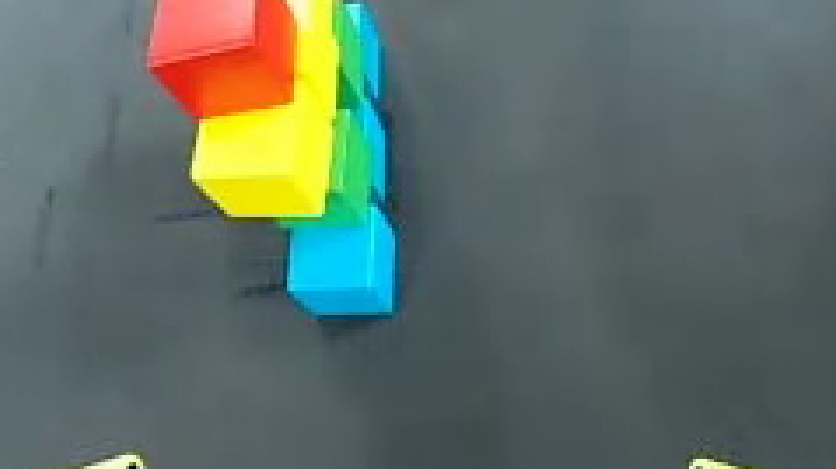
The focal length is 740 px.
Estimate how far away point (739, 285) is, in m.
0.24
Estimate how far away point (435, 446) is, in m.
0.24
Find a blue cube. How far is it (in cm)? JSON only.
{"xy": [344, 264], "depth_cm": 24.0}
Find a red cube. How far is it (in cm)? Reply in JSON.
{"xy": [225, 29], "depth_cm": 17.9}
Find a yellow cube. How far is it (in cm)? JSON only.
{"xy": [257, 159], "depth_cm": 19.5}
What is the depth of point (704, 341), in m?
0.24
